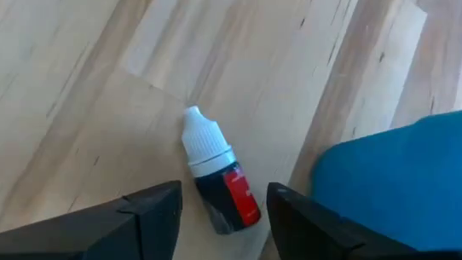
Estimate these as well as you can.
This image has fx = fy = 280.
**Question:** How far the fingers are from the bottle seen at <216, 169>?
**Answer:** 0.7 inches in a straight line.

